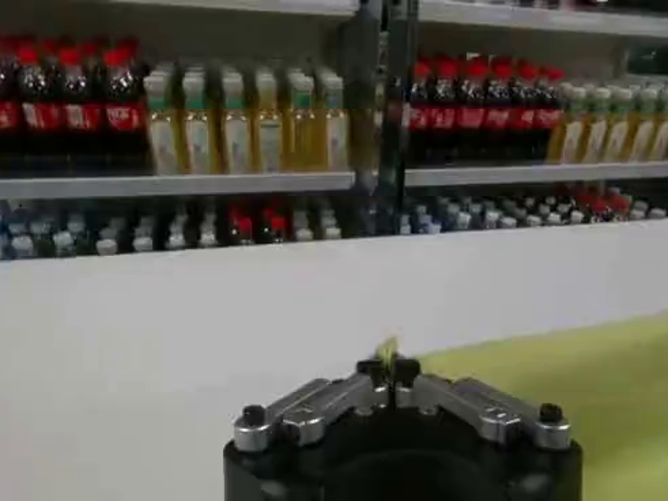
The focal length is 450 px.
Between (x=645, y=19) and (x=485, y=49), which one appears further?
(x=485, y=49)

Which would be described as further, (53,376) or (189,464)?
(53,376)

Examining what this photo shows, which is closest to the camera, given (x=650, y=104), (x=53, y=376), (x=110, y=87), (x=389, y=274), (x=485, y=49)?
(x=53, y=376)

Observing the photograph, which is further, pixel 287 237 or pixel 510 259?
pixel 287 237

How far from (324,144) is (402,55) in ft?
0.84

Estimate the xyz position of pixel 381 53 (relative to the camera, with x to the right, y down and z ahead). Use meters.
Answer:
(0.092, -0.377, 0.860)

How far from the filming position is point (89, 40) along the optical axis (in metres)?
1.09

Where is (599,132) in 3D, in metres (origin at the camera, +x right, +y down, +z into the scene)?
(0.696, -0.309, 1.135)

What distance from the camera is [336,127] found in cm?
100.6

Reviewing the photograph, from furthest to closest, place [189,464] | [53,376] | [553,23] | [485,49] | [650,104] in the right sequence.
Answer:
[485,49]
[650,104]
[553,23]
[53,376]
[189,464]

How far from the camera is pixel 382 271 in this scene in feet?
1.53

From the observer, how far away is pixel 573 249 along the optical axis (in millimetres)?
533

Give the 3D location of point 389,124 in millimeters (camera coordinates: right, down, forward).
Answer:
(115, -256, 914)

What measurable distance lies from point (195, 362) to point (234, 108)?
0.74m

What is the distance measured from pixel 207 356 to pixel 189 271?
138 mm

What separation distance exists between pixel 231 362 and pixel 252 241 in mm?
735

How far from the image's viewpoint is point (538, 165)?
3.733 ft

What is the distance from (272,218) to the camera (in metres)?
1.07

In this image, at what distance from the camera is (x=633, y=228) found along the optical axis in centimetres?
60.1

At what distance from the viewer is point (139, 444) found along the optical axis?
10.44 inches

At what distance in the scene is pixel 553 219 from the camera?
1.21m

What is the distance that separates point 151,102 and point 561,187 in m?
1.17

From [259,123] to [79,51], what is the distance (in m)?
0.36
